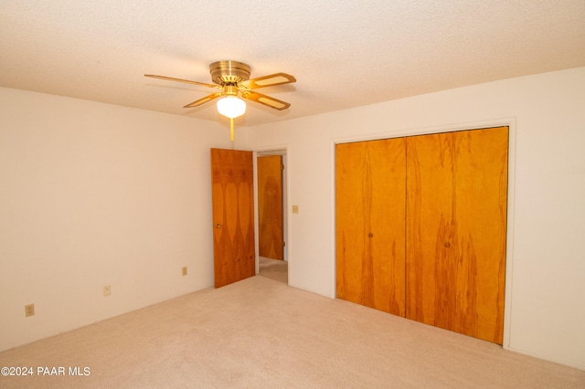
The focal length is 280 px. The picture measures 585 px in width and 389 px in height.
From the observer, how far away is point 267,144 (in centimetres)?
431

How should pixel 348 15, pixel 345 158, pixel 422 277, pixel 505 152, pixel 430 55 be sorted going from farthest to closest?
pixel 345 158
pixel 422 277
pixel 505 152
pixel 430 55
pixel 348 15

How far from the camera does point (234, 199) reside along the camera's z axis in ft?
13.9

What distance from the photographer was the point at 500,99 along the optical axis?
2463 millimetres

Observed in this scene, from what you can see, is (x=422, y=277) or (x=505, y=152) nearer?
(x=505, y=152)

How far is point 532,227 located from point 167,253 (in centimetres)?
389

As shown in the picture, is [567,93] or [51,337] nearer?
[567,93]

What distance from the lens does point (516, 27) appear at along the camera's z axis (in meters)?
1.59

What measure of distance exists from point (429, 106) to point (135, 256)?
3.67m

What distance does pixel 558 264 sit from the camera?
228cm

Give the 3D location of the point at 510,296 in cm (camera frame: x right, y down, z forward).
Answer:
(191, 89, 248)

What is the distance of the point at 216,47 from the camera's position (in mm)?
1780

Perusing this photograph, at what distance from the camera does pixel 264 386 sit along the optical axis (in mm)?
2074

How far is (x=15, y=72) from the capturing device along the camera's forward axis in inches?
86.1

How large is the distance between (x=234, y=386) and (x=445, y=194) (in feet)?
8.25

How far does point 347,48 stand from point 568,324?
2726 mm

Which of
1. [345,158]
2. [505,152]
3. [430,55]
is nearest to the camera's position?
[430,55]

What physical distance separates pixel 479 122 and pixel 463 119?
13 cm

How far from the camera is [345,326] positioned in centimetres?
293

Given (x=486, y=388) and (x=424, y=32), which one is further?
(x=486, y=388)

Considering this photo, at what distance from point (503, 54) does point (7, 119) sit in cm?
405

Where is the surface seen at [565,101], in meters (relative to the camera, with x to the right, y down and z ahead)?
(2.12, -0.72, 2.21)

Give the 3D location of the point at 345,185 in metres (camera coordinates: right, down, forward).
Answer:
(0.67, -0.11, 3.53)
